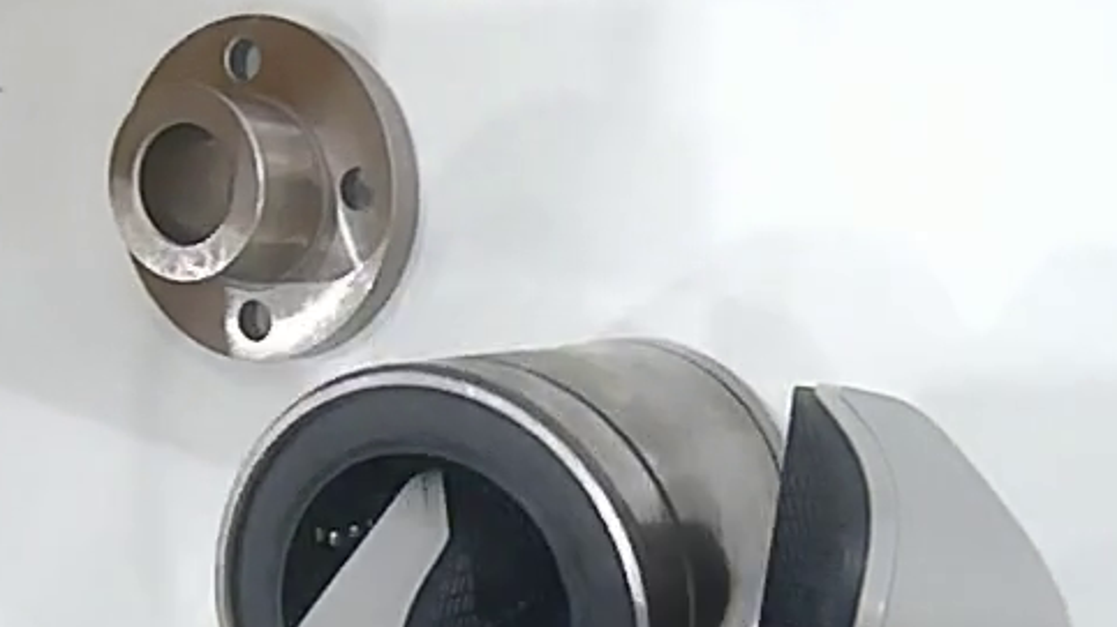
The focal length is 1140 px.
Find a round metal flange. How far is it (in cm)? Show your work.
Position in the image: (262, 190)
Opposite edges: (202, 29), (330, 347)
Size in pixels = sqrt((330 - 202)^2 + (347 - 29)^2) = 343 px
Real size ≈ 5.6 cm
Distance = focal length * real size / size in pixels = 1140 * 5.6 / 343 = 18.6 cm
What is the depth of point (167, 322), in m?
0.207
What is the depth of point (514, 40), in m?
0.176
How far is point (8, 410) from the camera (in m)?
0.223
